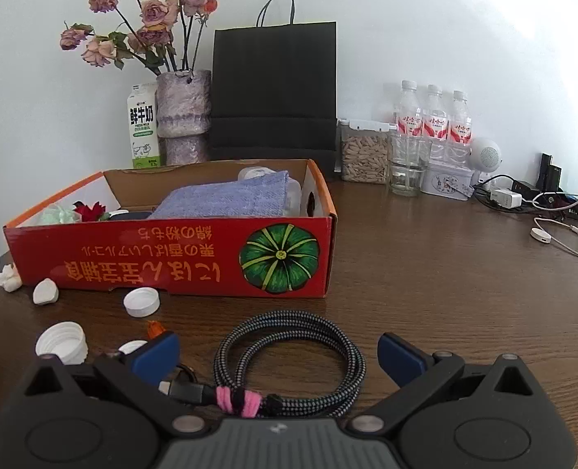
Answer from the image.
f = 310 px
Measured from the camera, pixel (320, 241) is 21.9cm away.
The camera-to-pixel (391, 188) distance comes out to 54.9cm.
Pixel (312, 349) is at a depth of 19.1cm.
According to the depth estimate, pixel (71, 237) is 21.3cm from the camera.
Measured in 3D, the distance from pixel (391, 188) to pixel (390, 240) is 23.0cm.
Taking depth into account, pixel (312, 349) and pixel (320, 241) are 7.6cm apart.
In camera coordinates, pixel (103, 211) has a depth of 32.6cm.
